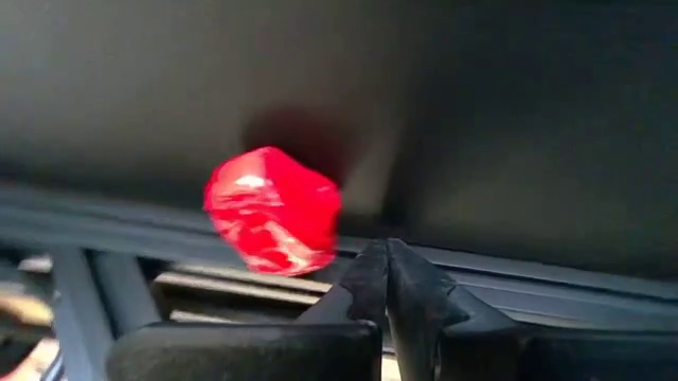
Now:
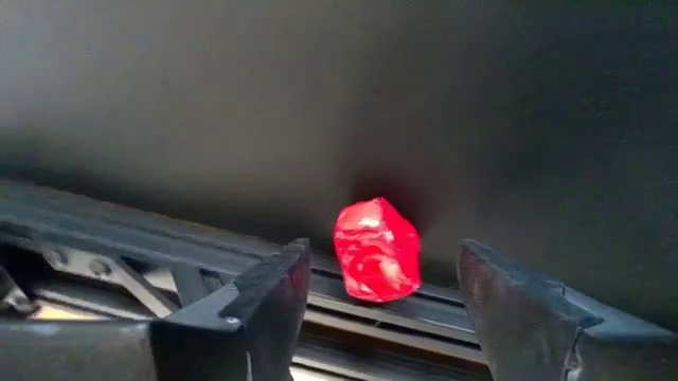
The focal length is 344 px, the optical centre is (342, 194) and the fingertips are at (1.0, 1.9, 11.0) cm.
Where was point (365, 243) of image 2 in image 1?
[247, 211]
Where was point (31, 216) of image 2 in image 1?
out of view
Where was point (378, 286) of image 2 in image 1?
[281, 260]
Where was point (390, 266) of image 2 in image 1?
[286, 236]
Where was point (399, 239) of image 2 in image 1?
[297, 200]
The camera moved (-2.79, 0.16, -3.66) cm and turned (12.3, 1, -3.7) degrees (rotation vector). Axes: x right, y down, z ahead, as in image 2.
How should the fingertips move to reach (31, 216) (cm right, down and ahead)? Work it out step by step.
In image 1: out of view, so can't triangulate
Estimated depth ~ 15.0 cm
Right of the camera = (x - centre x) * depth / focal length = (31 - 342) * 15.0 / 344 = -13.6 cm
Down from the camera = (y - centre y) * depth / focal length = (216 - 194) * 15.0 / 344 = 1.0 cm
Offset = (right, down, depth) - fingertips = (-13.6, 1.0, 15.0) - (1.0, 1.9, 11.0) = (-14.6, -0.9, 4.0) cm
If I closed now, would that point be between the fingertips? no
